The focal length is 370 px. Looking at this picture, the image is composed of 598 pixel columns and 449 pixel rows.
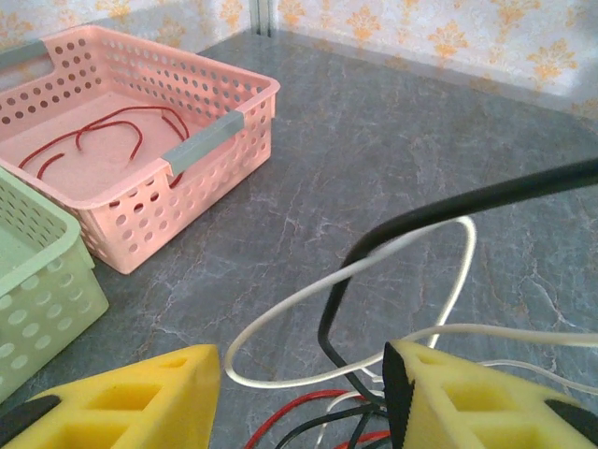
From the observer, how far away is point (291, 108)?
472 mm

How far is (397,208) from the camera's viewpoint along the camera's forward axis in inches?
13.45

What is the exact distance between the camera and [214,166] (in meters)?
0.310

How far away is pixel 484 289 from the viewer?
0.918 ft

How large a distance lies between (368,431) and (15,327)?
8.10 inches

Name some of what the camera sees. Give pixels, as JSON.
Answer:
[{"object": "taut black cable", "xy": [448, 210]}]

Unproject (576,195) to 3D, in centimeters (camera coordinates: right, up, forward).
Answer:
(27.6, 3.0, 35.7)

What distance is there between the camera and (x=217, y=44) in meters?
0.626

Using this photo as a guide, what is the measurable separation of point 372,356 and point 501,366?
87 millimetres

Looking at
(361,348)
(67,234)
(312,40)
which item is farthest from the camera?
(312,40)

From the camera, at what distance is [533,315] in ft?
0.865

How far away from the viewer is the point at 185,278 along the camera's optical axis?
0.285 m

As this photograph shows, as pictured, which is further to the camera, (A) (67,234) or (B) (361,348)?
(B) (361,348)

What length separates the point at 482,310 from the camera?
26.7 centimetres

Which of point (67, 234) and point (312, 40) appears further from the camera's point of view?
point (312, 40)

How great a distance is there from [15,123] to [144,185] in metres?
0.280

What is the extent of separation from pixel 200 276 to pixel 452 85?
17.66 inches

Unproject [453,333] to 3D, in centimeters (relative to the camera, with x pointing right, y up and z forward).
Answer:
(11.1, -7.5, 25.4)
